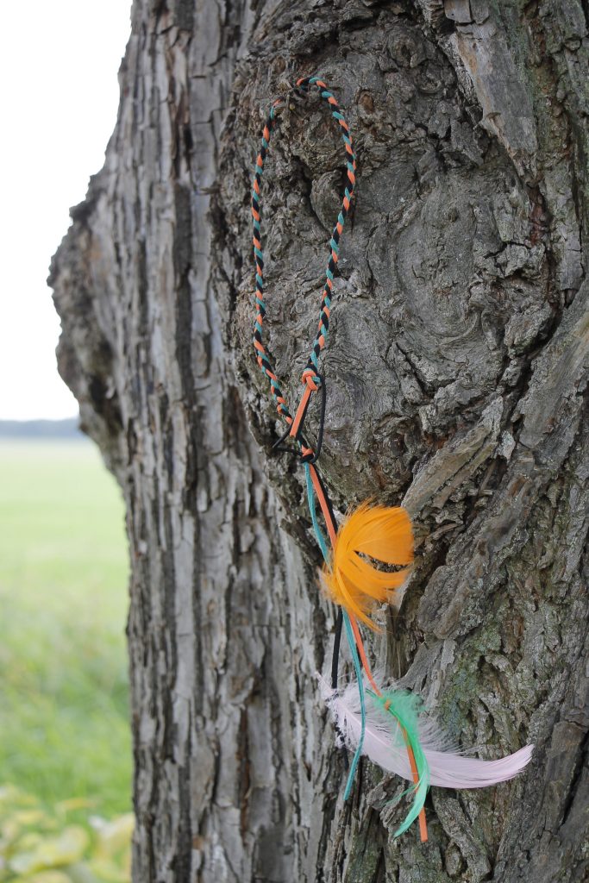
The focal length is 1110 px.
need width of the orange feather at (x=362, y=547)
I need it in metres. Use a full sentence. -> The physical width of the orange feather at (x=362, y=547) comes out to 0.029 metres.
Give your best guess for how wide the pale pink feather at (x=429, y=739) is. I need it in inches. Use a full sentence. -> A grasp on the pale pink feather at (x=429, y=739) requires a jaw opening of about 1.0 inches.
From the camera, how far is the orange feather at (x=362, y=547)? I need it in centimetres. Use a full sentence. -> The orange feather at (x=362, y=547) lies at roughly 41.1 centimetres from the camera.
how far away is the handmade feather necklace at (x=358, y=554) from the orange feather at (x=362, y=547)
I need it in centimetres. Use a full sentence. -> The Euclidean distance from the orange feather at (x=362, y=547) to the handmade feather necklace at (x=358, y=554) measures 1.5 centimetres.
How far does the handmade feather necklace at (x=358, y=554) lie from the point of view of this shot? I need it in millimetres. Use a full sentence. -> The handmade feather necklace at (x=358, y=554) has a depth from the camera of 425 millimetres.
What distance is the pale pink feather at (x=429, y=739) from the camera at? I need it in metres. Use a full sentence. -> The range from the camera to the pale pink feather at (x=429, y=739) is 0.419 metres.
